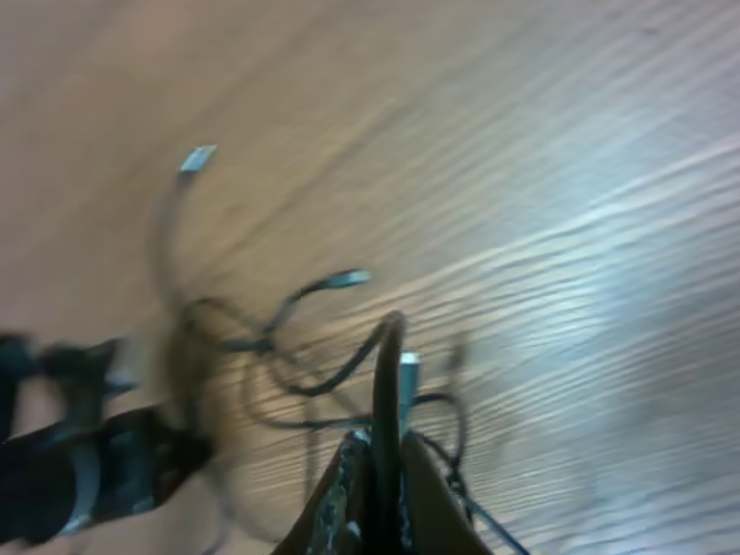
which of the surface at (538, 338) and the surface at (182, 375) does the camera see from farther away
The surface at (182, 375)

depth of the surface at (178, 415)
Roughly 45.8 centimeters

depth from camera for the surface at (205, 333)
Roughly 43.8 centimeters

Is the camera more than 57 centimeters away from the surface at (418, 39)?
No

